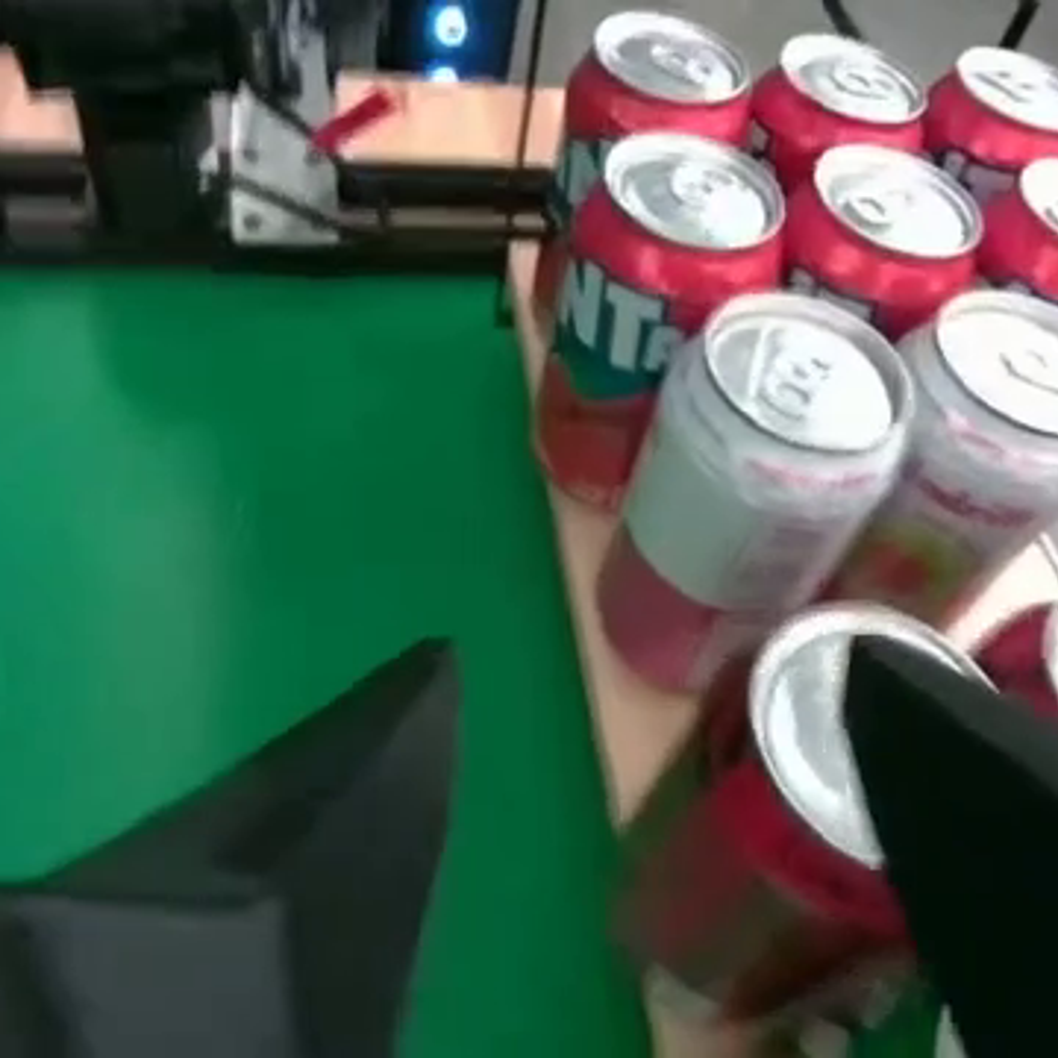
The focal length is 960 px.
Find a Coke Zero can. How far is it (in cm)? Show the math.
Position in the image: (886, 218)
Opposite edges: (793, 192), (972, 281)
Span in the image = sqrt((972 - 793)^2 + (281 - 192)^2) = 200 px
True span ≈ 6.0 cm
Distance = focal length * true span / span in the image = 960 * 6.0 / 200 = 28.8 cm
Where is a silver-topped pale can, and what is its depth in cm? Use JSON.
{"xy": [1021, 383], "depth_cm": 25.2}
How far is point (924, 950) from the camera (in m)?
0.09
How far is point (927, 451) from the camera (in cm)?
25.5
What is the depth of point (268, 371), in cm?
42.5
